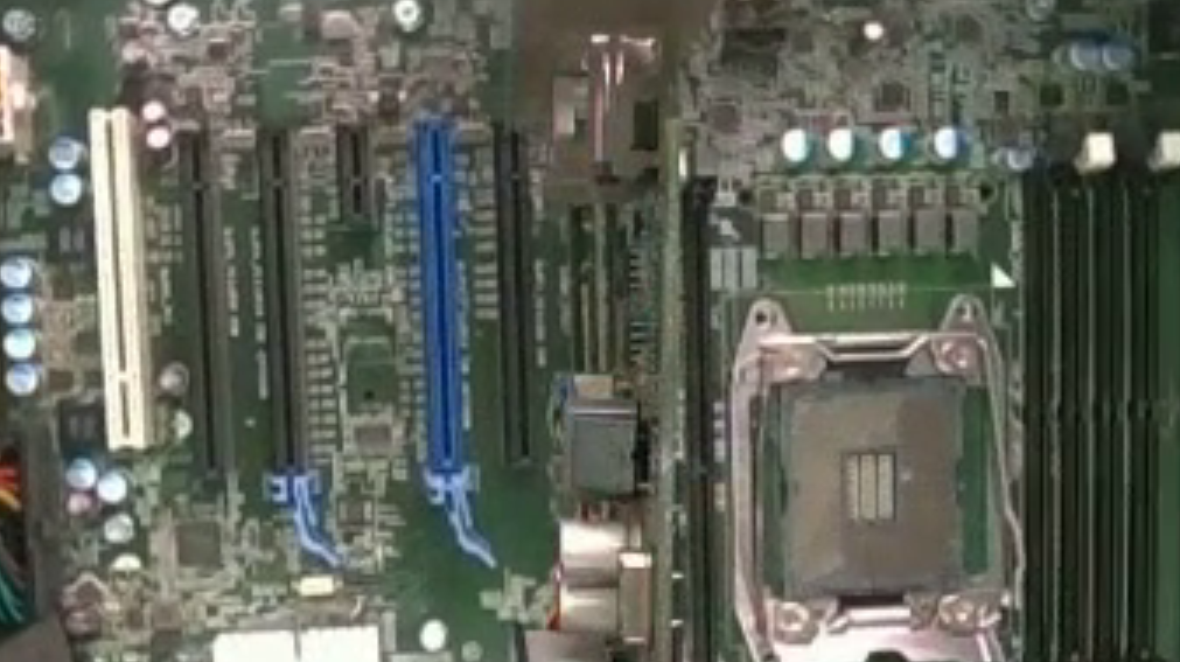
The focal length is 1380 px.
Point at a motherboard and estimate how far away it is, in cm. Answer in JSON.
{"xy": [327, 331], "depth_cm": 36.6}
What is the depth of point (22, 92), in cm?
33.8
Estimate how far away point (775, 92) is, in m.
0.369
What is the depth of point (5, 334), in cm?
35.9
